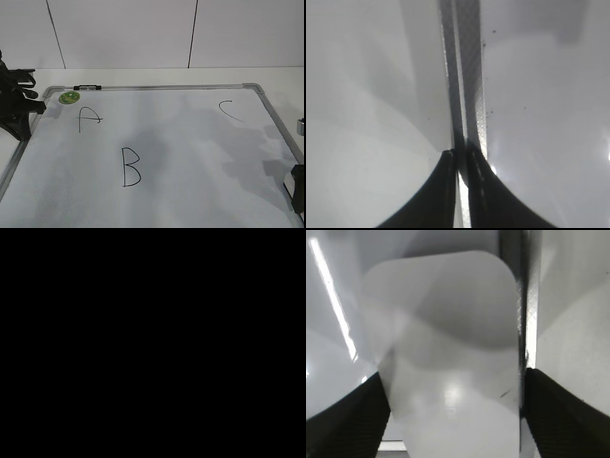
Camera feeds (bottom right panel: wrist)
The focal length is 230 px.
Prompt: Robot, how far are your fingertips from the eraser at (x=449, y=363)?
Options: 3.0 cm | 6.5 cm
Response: 3.0 cm

